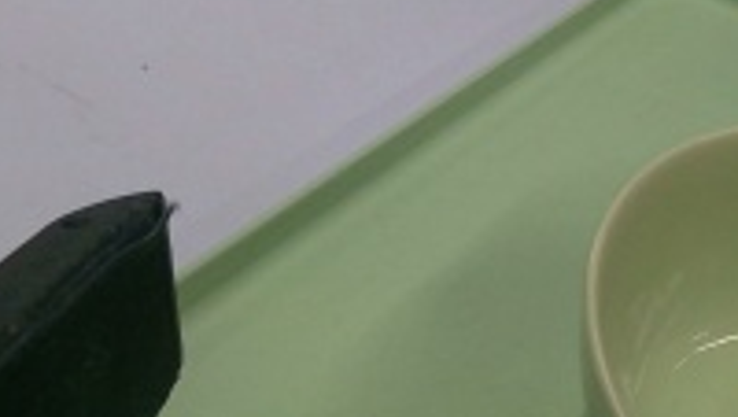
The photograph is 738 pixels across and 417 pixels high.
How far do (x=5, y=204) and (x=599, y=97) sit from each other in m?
0.197

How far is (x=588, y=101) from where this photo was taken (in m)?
0.282

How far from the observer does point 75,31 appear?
307mm

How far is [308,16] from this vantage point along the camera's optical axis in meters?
0.318

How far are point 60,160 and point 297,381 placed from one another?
11.2 cm

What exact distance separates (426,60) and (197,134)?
0.089 metres

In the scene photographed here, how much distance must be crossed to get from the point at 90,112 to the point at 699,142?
0.644 ft

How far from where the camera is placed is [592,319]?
137 millimetres

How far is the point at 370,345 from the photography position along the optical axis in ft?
0.691

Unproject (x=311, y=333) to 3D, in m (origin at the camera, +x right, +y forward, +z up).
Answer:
(-0.014, 0.213, -0.033)

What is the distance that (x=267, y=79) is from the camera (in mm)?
290

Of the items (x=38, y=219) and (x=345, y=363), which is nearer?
(x=345, y=363)

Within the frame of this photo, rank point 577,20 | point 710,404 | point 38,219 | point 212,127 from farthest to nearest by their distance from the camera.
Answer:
point 577,20 > point 212,127 > point 38,219 > point 710,404

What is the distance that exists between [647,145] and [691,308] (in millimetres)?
84

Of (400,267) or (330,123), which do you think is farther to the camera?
(330,123)

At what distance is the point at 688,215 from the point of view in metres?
0.181

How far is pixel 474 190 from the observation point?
0.250 meters

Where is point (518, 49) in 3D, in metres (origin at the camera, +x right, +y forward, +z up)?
(0.055, 0.286, 0.058)

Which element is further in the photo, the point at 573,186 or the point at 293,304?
the point at 573,186

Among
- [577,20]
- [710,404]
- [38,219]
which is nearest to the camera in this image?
[710,404]

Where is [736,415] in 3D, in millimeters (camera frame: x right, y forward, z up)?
(91, 192, -51)

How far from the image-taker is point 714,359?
0.201 metres
